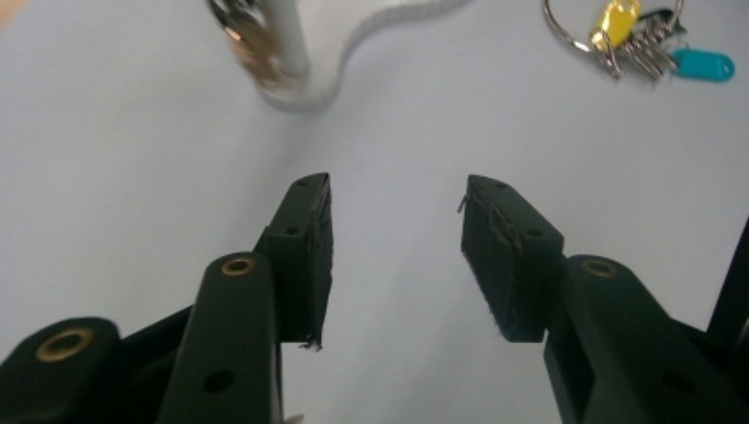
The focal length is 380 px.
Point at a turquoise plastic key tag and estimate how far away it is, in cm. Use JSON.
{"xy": [703, 64], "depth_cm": 27.1}
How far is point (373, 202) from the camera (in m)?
0.248
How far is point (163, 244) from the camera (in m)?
0.236
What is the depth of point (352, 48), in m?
0.267
